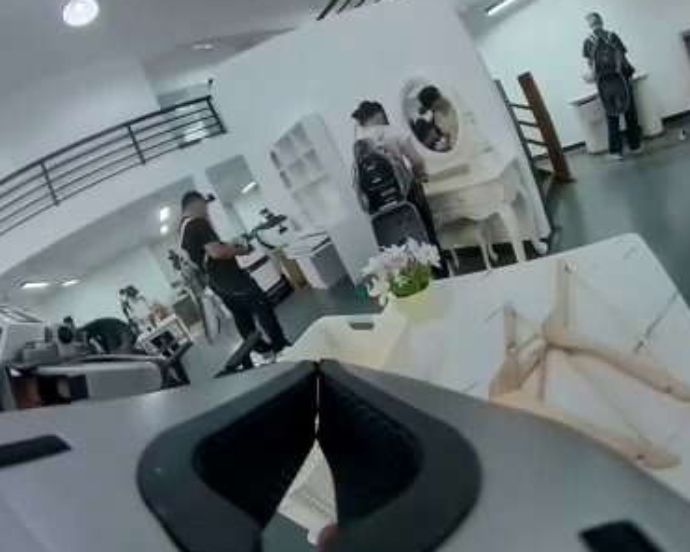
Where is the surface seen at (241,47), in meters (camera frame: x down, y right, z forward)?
(-4.575, -2.072, 4.277)

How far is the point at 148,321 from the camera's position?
3.956 metres

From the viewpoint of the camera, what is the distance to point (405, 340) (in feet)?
1.664

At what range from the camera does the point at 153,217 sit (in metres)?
4.089

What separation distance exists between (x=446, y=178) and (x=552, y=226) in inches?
38.45

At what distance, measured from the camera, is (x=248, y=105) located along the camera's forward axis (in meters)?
3.294

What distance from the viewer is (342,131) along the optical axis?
8.380ft

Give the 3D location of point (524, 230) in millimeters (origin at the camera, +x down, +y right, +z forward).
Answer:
(-282, 1284, 1820)

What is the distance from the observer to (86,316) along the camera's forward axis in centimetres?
353.9

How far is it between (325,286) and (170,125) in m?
3.733

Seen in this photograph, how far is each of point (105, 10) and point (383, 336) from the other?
5.907 meters

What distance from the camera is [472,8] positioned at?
2.594 metres

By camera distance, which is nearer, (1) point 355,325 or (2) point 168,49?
(1) point 355,325

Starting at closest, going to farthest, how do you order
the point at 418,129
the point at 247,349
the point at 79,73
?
the point at 247,349
the point at 418,129
the point at 79,73

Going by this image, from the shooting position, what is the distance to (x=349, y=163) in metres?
2.724

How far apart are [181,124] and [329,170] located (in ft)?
10.218

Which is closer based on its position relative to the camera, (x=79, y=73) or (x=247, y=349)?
(x=247, y=349)

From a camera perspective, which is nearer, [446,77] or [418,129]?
[446,77]

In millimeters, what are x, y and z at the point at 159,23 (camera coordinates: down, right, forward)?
(-4236, -3192, 2994)

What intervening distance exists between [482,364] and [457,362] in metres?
0.052

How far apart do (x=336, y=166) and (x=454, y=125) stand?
1332 mm

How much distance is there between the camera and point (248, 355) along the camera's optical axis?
1.242 metres

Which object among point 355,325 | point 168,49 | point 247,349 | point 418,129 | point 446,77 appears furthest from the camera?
point 168,49
